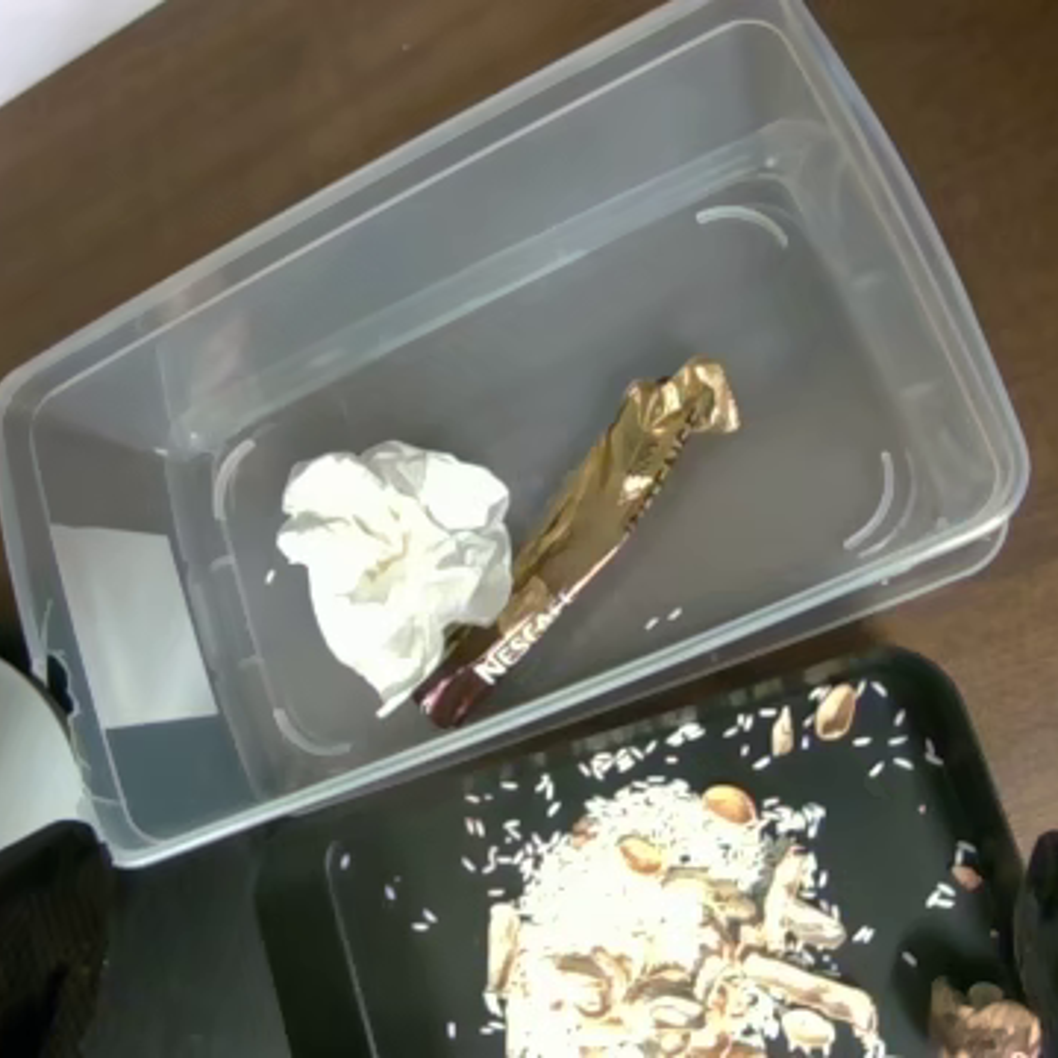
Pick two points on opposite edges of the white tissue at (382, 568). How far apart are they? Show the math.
True span ≈ 8.1 cm
Opposite edges: (312, 604), (503, 508)
Apparent span = sqrt((503 - 312)^2 + (604 - 508)^2) = 214 px
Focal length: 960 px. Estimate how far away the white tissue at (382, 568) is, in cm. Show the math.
Distance = focal length * true span / apparent span = 960 * 8.1 / 214 = 36.3 cm
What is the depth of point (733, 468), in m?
0.37
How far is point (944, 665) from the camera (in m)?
0.34
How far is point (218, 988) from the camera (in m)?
0.41
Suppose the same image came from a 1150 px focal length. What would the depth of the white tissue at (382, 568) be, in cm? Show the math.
Distance = focal length * true span / apparent span = 1150 * 8.1 / 214 = 43.5 cm
